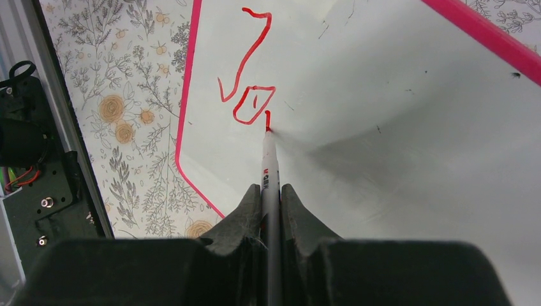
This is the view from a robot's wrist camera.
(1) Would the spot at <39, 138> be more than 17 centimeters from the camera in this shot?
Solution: Yes.
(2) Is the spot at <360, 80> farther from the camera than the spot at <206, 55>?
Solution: No.
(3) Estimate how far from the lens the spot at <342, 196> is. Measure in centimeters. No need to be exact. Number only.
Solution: 18
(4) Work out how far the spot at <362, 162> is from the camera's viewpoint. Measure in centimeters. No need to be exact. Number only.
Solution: 16
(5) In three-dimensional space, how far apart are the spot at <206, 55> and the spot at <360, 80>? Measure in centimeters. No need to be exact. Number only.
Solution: 11
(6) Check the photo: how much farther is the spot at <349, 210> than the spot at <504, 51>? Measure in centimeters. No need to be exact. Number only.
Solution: 9
